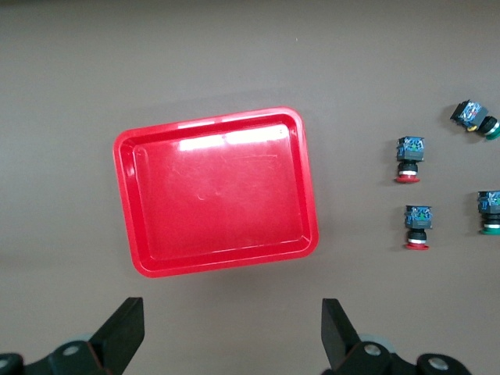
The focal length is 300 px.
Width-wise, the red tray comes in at 0.331 m.
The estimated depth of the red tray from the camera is 0.548 m.
